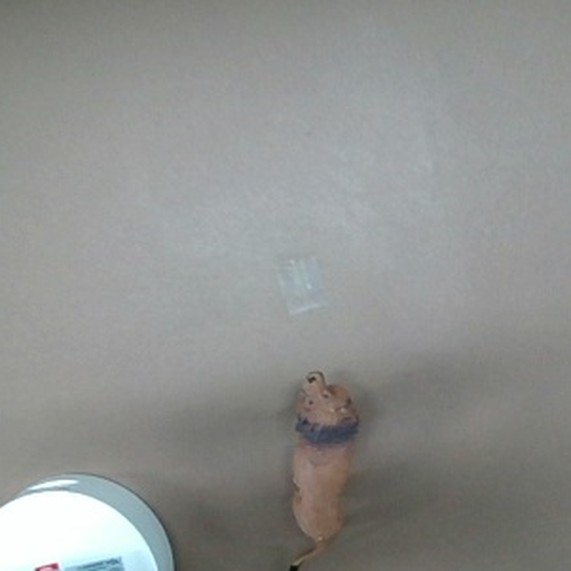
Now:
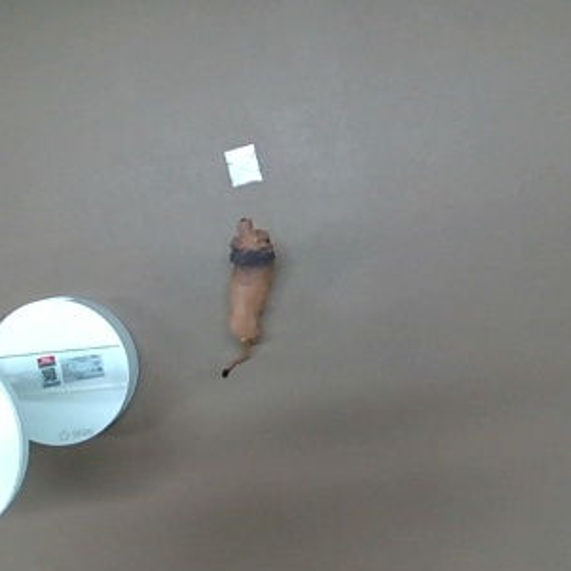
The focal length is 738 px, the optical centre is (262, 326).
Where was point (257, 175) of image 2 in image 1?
[321, 297]
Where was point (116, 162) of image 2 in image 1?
[127, 290]
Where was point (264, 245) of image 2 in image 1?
[345, 414]
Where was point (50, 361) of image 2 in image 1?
[52, 570]
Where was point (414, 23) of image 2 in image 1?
[527, 75]
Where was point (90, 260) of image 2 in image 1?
[99, 424]
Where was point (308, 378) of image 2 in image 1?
[407, 569]
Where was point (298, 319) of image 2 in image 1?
[389, 489]
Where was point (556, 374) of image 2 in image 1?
out of view
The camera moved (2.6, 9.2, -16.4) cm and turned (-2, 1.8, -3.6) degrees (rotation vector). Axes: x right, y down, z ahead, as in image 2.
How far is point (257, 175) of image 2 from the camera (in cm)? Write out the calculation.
Same point in image 1: (321, 297)
Lens distortion: small
Without the rotation = (321, 297) rotated by (2, -1.8, 3.6) degrees = (300, 274)
Disparity in y = 274 − 175 = 99 px
Pixels from centre = 274 − 326 = -52 px
Depth = (focal length × move down − pixels from centre × move ahead) / disparity = (738 × 9.2 − (-52) × (-16.4)) / 99 = (6789.6 − 852.8) / 99 = 5936.8 / 99 = 60.0 cm
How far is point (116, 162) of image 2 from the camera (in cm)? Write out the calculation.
Same point in image 1: (127, 290)
Lens distortion: small
Without the rotation = (127, 290) rotated by (2, -1.8, 3.6) degrees = (106, 255)
Disparity in y = 255 − 162 = 93 px
Pixels from centre = 255 − 326 = -71 px
Depth = (focal length × move down − pixels from centre × move ahead) / disparity = (738 × 9.2 − (-71) × (-16.4)) / 93 = (6789.6 − 1164.4) / 93 = 5625.2 / 93 = 60.5 cm
